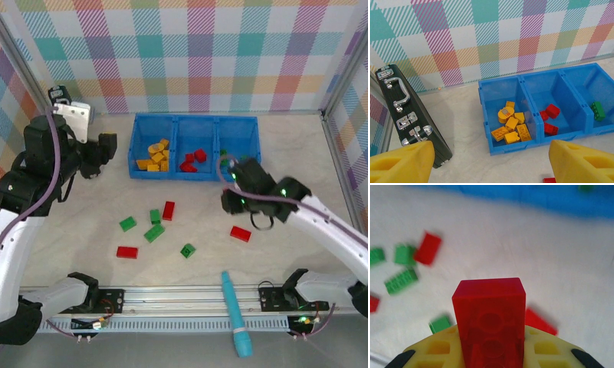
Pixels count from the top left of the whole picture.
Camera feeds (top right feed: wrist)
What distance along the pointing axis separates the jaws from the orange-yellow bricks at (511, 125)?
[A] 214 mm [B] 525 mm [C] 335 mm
C
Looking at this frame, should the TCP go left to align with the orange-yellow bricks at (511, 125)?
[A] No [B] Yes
A
